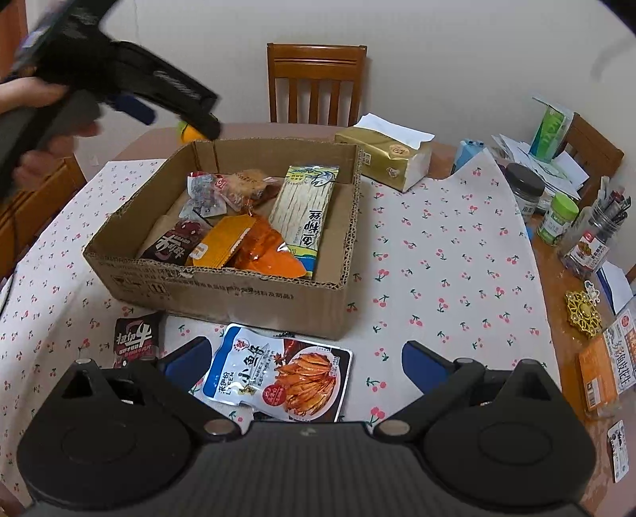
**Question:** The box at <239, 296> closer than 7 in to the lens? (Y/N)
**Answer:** N

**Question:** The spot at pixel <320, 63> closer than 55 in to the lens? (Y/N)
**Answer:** Y

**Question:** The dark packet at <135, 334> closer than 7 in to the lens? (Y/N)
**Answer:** N

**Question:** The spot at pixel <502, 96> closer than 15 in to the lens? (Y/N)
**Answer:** N

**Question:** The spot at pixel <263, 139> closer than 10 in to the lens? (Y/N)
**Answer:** N

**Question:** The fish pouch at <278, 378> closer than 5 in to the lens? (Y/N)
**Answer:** N

